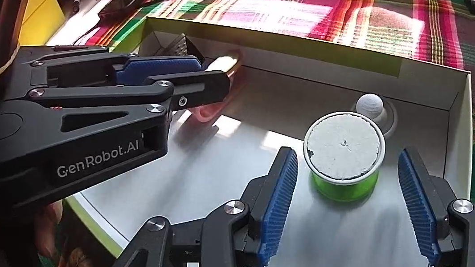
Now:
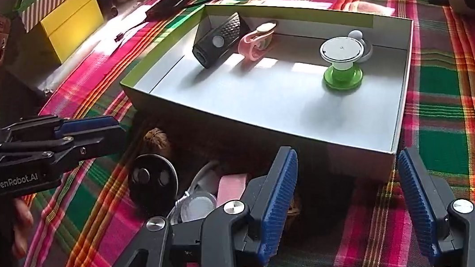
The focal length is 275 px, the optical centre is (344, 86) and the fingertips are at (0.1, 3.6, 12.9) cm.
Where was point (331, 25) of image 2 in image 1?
[328, 65]
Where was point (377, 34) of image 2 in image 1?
[404, 87]
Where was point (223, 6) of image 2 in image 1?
[170, 21]
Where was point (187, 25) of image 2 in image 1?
[126, 45]
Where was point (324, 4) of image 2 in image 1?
[319, 9]
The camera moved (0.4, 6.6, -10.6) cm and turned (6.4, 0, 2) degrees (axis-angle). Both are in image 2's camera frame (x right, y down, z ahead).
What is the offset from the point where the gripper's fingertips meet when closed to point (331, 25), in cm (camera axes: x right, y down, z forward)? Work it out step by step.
Same point in image 1: (328, 65)
Lens distortion: small
Corrected for the turn = (328, 65) rotated by (-6.4, 0, -2) degrees = (328, 96)
Shift in y = 96 - 25 = 71 px
Pixels from centre = 96 - 86 = 10 px
Depth = (focal length × move down - pixels from centre × move ahead) / shift = (275 × 6.6 - 10 × (-10.6)) / 71 = (1815 - (-106)) / 71 = 1921 / 71 = 27.1 cm
Right of the camera = (x - centre x) × depth / focal length = (331 - 344) × 27.1 / 275 = -1.3 cm
Down from the camera = (y - centre y) × depth / focal length = (25 - 86) × 27.1 / 275 = -6.0 cm
From the fingertips = (right, down, depth) - fingertips = (-1.3, -6.0, 27.1) - (0.1, 3.6, 12.9) = (-1.4, -9.6, 14.2) cm
Between the fingers? no
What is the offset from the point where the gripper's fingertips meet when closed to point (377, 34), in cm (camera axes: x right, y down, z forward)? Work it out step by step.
Same point in image 1: (404, 87)
Lens distortion: small
Corrected for the turn = (404, 87) rotated by (-6.4, 0, -2) degrees = (405, 116)
Shift in y = 116 - 34 = 82 px
Pixels from centre = 116 - 86 = 30 px
Depth = (focal length × move down - pixels from centre × move ahead) / shift = (275 × 6.6 - 30 × (-10.6)) / 82 = (1815 - (-318)) / 82 = 2133 / 82 = 26.0 cm
Right of the camera = (x - centre x) × depth / focal length = (377 - 344) × 26.0 / 275 = 3.1 cm
Down from the camera = (y - centre y) × depth / focal length = (34 - 86) × 26.0 / 275 = -4.9 cm
From the fingertips = (right, down, depth) - fingertips = (3.1, -4.9, 26.0) - (0.1, 3.6, 12.9) = (3.0, -8.5, 13.1) cm
Between the fingers? no
